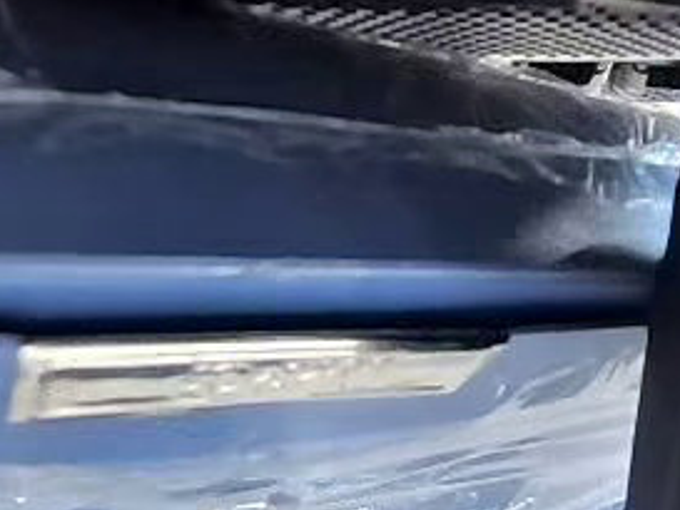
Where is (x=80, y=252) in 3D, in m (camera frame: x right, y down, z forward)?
(-0.020, 0.000, 0.067)

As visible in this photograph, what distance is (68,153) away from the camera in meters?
0.07

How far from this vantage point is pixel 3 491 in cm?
8.1

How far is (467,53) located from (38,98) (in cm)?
4.8

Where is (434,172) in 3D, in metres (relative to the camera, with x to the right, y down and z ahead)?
(0.010, -0.009, 0.082)

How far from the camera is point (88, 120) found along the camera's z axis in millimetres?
75

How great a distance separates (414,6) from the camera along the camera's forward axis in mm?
68

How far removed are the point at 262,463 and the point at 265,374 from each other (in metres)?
0.01

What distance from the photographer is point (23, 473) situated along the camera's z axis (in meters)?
0.08

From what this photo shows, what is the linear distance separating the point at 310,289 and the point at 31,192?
0.02m

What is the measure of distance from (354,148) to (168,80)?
0.065 feet

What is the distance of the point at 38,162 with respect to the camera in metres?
0.07

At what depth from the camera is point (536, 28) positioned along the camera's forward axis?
2.84 inches

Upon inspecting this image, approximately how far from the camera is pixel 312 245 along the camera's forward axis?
0.07 meters

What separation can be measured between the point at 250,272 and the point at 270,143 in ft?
0.05

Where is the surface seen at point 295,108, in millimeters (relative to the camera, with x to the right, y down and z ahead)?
(-5, -16, 83)

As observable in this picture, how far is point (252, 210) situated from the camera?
0.07 m

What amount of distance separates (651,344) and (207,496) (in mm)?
50
